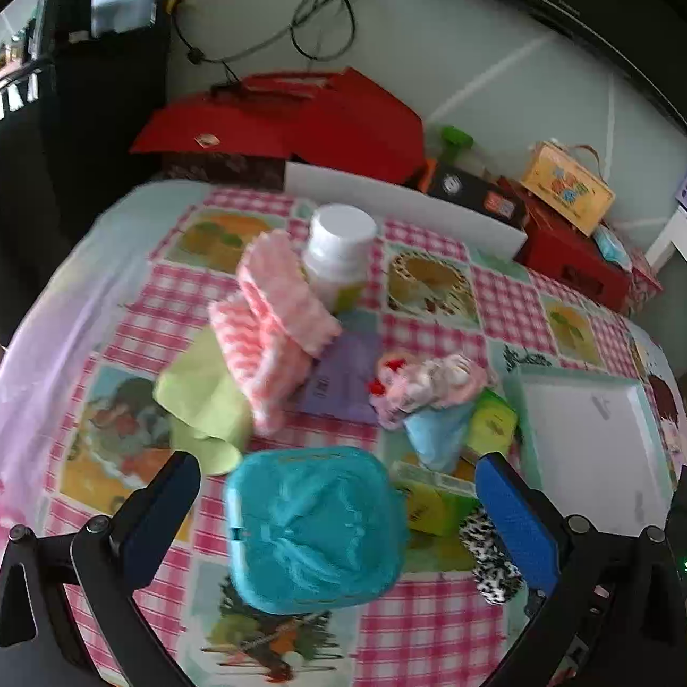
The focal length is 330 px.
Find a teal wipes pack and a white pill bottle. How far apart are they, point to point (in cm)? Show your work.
Teal wipes pack: at (313, 528), depth ≈ 13.3 cm
White pill bottle: at (340, 252), depth ≈ 23.9 cm
Gap in the image plane ≈ 15.9 cm
Depth gap = 23.9 - 13.3 = 10.6 cm
Total distance = √(gap in the image plane² + depth gap²) = √(15.9² + 10.6²) = 19.1 cm
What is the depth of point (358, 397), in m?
0.26
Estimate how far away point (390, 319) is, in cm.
33.1
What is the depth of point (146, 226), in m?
0.33
